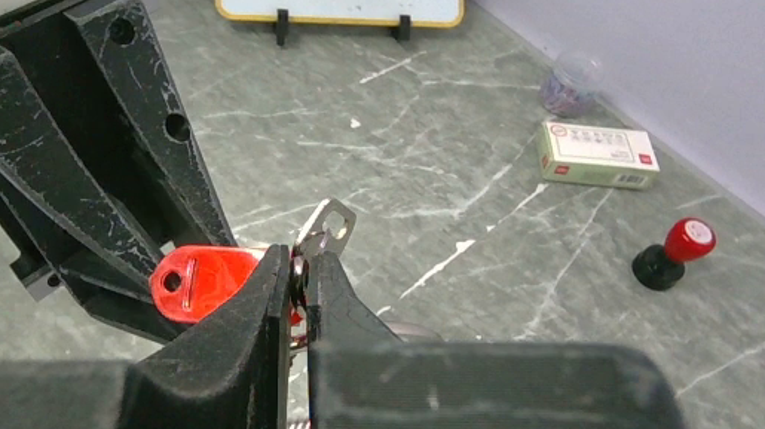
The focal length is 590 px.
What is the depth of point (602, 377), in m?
0.033
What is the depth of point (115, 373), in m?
0.033
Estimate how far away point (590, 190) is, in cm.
61.2
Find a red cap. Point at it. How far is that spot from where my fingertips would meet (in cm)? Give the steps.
Where the fingertips would meet: pixel (316, 254), depth ≈ 14.9 cm
Red cap: pixel (692, 238), depth ≈ 49.7 cm
Ahead = object depth − fingertip depth = 49.7 − 14.9 = 34.8 cm
Right of the fingertips ≈ 31.5 cm
Down from the fingertips ≈ 2.6 cm
Total distance = √(ahead² + right² + down²) = √(34.8² + 31.5² + 2.6²) = 47.0 cm
